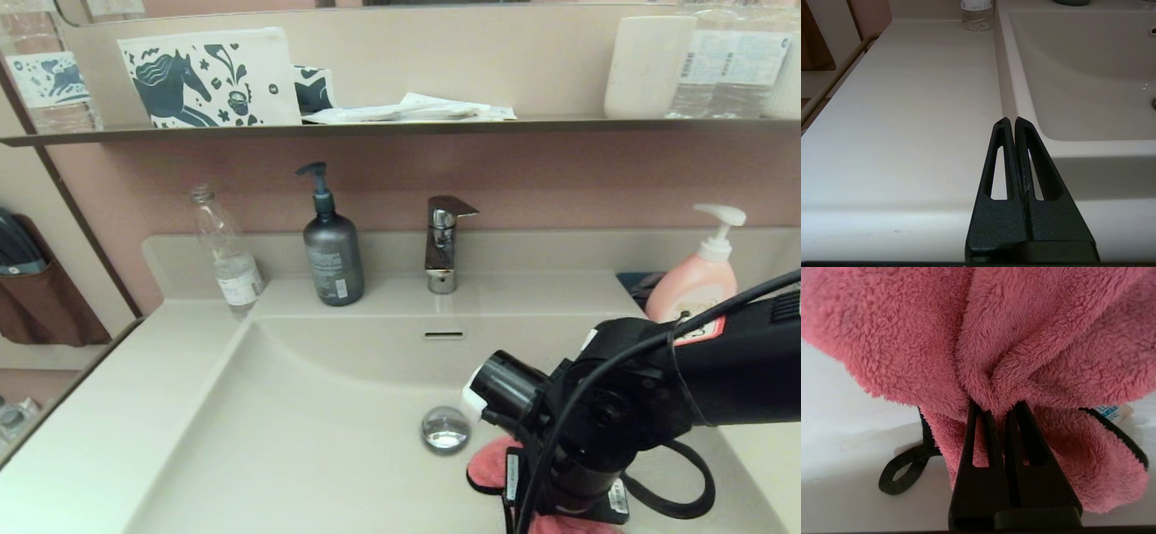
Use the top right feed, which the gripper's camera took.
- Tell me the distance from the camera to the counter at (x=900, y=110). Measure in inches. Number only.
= 12.2
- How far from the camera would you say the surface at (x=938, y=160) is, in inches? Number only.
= 9.9
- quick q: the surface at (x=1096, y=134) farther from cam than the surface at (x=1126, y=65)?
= No
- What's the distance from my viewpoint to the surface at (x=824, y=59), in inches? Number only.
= 23.6
